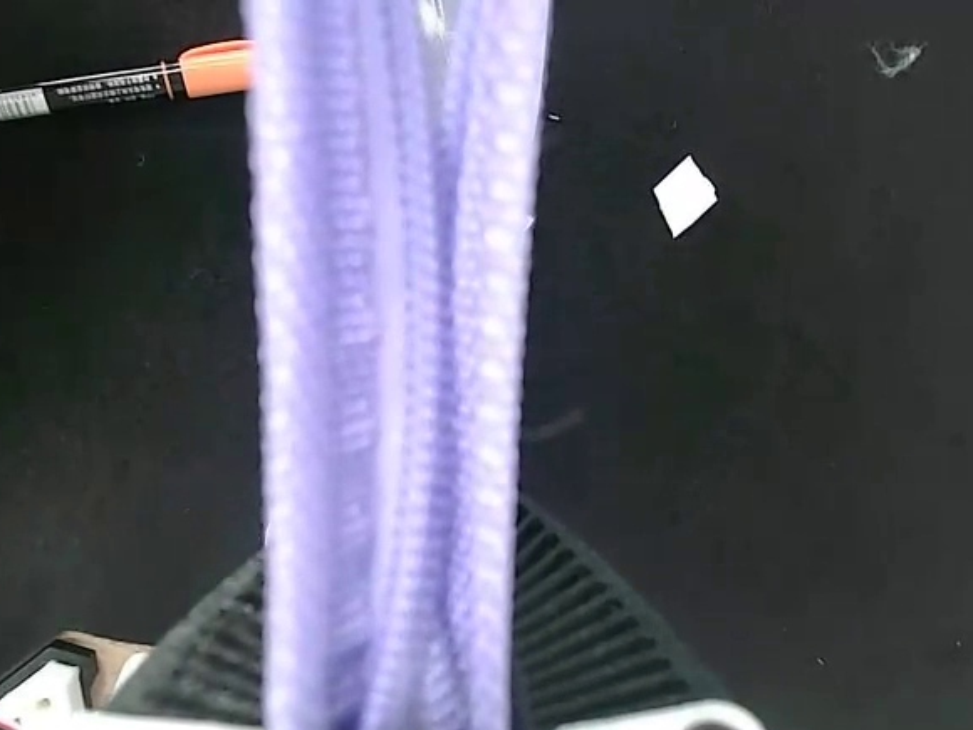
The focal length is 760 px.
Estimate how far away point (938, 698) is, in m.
0.344
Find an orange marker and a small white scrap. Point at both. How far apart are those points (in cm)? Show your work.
Orange marker: pixel (118, 81), depth ~ 24.6 cm
Small white scrap: pixel (685, 192), depth ~ 29.6 cm
Gap across the image ~ 19.8 cm
Depth gap = 29.6 - 24.6 = 5.0 cm
Distance = sqrt(gap across the image**2 + depth gap**2) = sqrt(19.8**2 + 5.0**2) = 20.4 cm
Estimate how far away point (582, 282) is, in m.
0.288
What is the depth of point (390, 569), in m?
0.093
